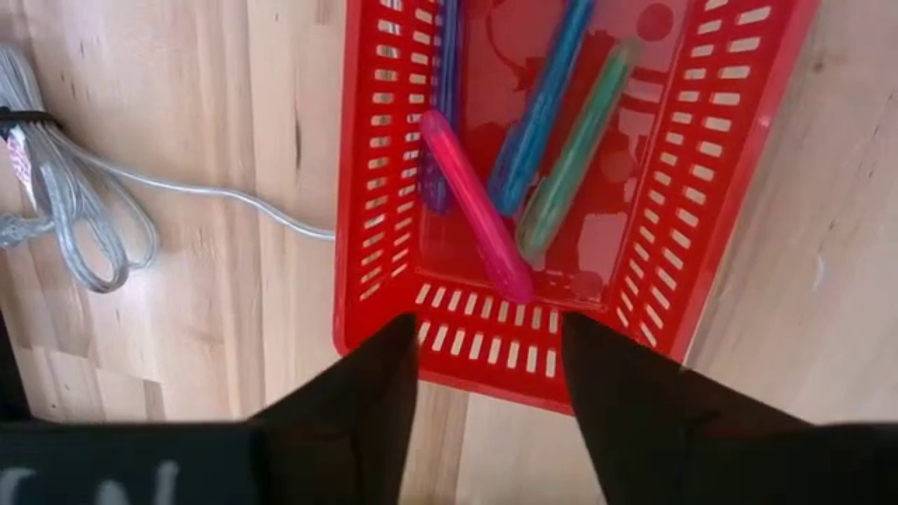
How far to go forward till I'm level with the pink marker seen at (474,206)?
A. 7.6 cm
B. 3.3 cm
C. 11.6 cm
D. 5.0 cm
A.
